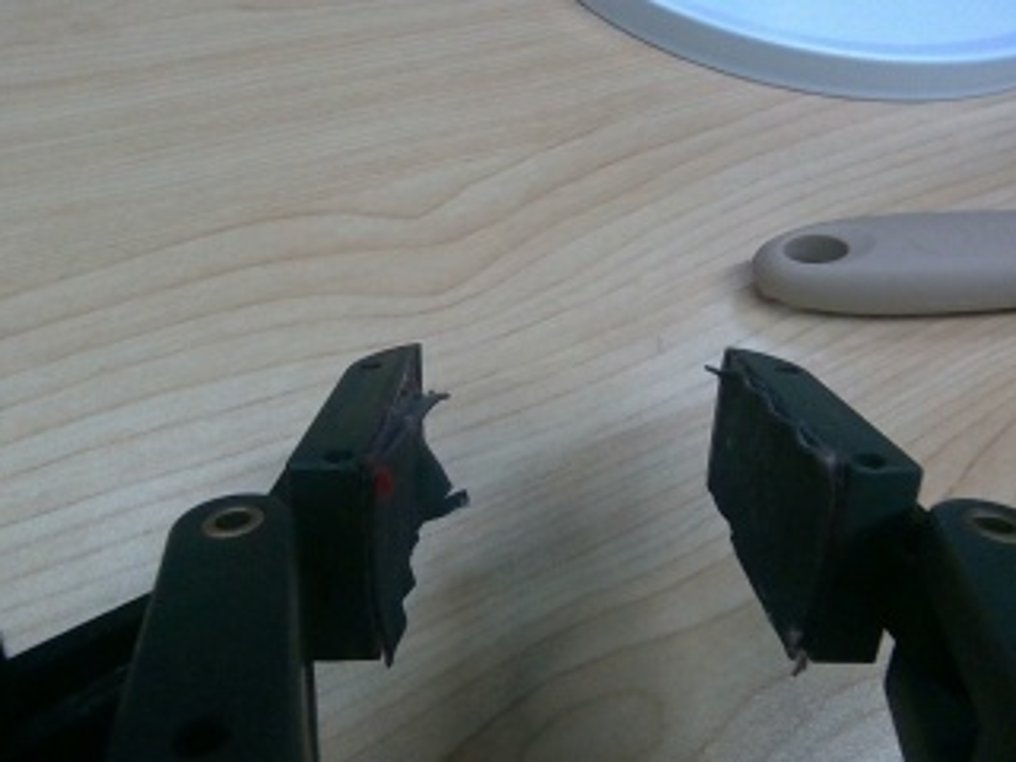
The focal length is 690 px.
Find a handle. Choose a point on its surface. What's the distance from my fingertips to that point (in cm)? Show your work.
Where the fingertips would meet: pixel (569, 393), depth ≈ 11.2 cm
Handle: pixel (963, 261), depth ≈ 14.7 cm
Ahead = object depth - fingertip depth = 14.7 - 11.2 = 3.5 cm
Right of the fingertips ≈ 8.8 cm
Down from the fingertips ≈ -2.8 cm
Distance = √(ahead² + right² + down²) = √(3.5² + 8.8² + (-2.8)²) = 9.9 cm
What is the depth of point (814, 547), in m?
0.075
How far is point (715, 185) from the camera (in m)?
0.180
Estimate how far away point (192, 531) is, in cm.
6.8
